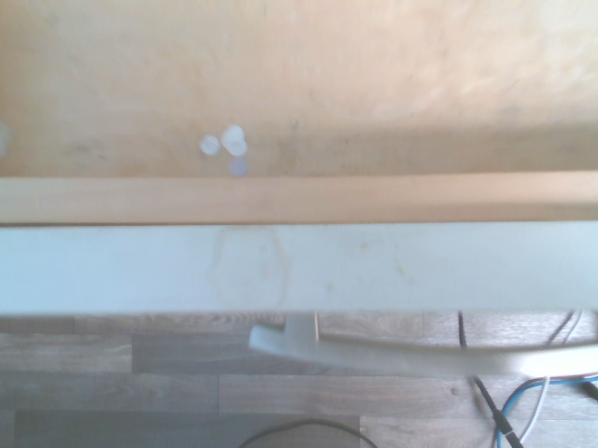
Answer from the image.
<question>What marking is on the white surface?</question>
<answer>A faint ring-shaped stain</answer>
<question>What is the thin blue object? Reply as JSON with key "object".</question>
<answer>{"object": "cable"}</answer>
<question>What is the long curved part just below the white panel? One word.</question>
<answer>Handle</answer>
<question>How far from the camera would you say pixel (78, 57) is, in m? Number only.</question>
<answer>0.235</answer>
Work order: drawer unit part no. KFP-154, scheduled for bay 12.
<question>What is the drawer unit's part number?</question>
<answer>The drawer unit's part number is KFP-154.</answer>
